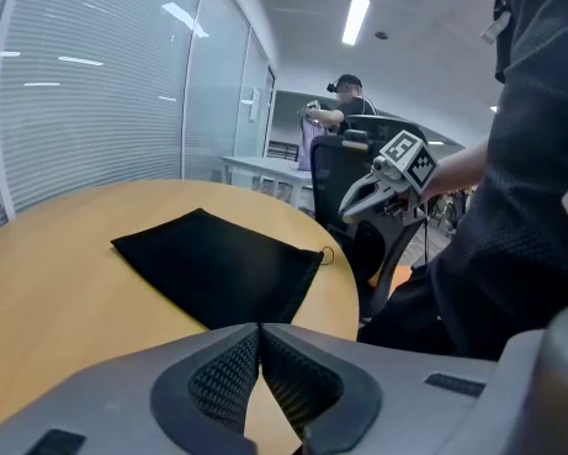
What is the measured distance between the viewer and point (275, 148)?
178.06 inches

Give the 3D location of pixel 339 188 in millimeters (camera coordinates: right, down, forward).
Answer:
(210, -148, 696)

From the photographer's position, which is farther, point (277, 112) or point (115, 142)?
point (277, 112)

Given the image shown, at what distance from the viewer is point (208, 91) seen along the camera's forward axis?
1.275 meters

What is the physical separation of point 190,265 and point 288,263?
17.7 cm

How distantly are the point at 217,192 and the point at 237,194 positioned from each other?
7.7 cm

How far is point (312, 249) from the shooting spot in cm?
41.6

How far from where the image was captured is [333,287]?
12.27 inches

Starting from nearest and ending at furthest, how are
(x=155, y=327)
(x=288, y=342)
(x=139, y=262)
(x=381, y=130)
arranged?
(x=288, y=342) < (x=155, y=327) < (x=139, y=262) < (x=381, y=130)

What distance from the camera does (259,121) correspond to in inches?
118.98

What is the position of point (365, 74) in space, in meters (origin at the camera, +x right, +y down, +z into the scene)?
(1.786, -3.148, 3.189)

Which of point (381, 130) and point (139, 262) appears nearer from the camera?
point (139, 262)

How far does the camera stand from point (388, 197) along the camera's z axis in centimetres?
30.9

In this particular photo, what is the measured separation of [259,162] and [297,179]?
0.622 metres

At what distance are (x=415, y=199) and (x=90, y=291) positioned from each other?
54.3cm

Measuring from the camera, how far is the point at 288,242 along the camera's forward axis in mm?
425

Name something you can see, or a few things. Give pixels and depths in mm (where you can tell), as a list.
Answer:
- bag [216,264]: 299 mm
- person [344,104]

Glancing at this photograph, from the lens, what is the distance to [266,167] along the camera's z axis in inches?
59.80
